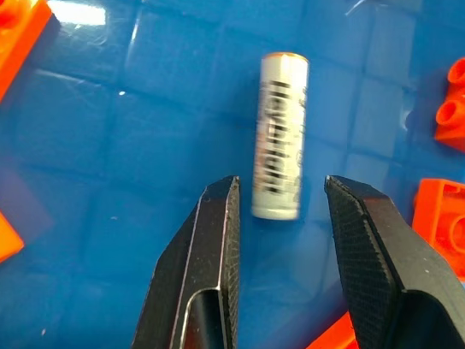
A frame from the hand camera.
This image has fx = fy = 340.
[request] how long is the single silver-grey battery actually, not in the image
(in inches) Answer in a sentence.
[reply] Physically, the single silver-grey battery is about 2.1 inches in length.
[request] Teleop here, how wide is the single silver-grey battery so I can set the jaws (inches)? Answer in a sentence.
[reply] The width of the single silver-grey battery is 0.6 inches.
